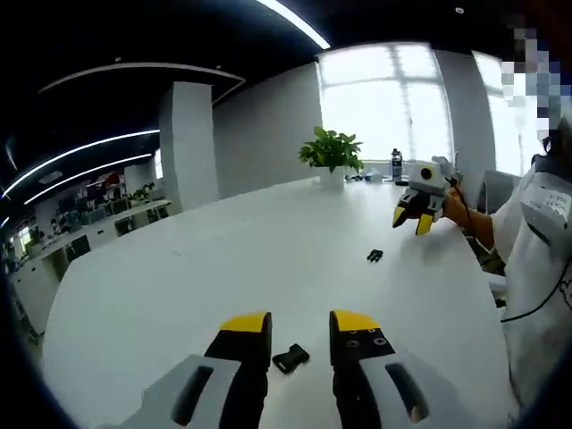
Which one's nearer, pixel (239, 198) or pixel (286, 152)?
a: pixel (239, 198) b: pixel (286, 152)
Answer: a
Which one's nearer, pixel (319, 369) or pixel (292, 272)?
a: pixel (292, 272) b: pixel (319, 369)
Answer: b
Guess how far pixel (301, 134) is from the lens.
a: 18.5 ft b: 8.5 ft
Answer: b
